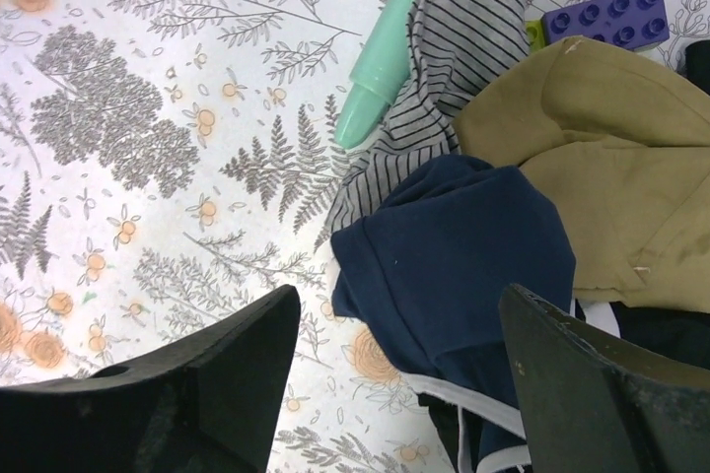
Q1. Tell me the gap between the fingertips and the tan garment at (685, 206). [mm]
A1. Approximately 187 mm

